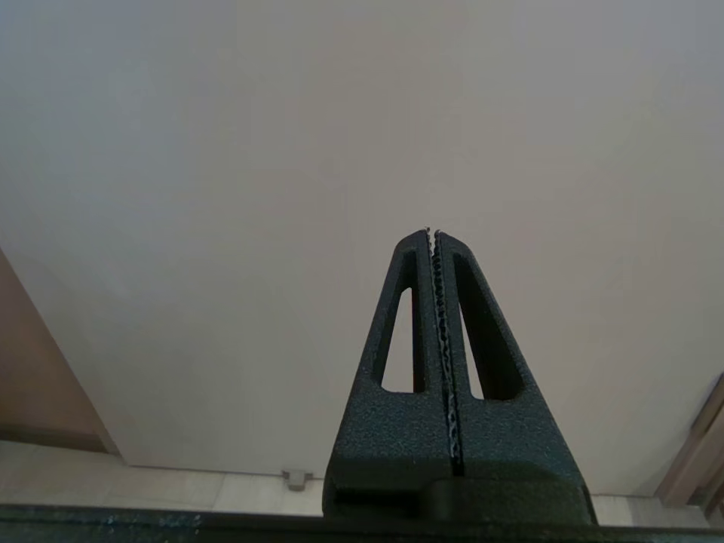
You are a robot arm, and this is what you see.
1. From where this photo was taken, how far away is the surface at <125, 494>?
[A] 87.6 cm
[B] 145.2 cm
A
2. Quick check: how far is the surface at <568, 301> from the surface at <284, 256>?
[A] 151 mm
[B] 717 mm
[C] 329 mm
C
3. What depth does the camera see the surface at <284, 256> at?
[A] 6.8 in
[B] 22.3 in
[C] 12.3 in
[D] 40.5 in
B
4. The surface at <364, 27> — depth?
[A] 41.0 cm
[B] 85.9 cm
A
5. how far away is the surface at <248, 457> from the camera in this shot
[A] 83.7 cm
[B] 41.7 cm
A
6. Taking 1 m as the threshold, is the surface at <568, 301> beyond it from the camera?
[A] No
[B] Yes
A
